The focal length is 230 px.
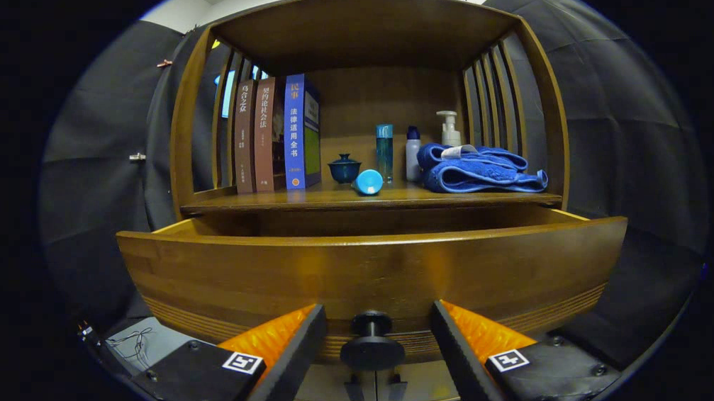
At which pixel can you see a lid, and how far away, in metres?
(344, 160), 0.486 metres

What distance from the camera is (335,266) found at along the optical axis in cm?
13.3

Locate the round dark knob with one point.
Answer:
[371, 342]

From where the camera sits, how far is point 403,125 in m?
0.563

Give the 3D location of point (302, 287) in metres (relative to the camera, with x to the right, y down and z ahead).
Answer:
(-0.036, 0.064, 0.137)

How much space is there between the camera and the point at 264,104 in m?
0.404

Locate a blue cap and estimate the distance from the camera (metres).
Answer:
(413, 132), 0.486 metres

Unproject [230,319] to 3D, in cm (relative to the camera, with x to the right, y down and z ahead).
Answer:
(-10.9, 11.0, 14.7)

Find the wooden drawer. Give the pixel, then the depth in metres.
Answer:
(371, 280), 0.133 metres

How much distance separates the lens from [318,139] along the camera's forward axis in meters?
0.567

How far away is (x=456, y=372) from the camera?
0.225 ft

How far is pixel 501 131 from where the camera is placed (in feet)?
1.257

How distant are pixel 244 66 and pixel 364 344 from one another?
0.621 m

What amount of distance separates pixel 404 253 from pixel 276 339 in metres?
0.090

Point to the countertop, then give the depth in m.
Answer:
(343, 199), 0.264 m

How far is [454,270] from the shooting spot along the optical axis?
13.0cm

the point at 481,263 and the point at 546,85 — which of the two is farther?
the point at 546,85

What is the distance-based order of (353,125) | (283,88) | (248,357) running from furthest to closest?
1. (353,125)
2. (283,88)
3. (248,357)

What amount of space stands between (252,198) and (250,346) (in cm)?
28.6

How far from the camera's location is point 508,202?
0.234 m

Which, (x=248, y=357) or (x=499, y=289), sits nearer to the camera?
(x=248, y=357)

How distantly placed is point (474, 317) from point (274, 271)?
0.126 m
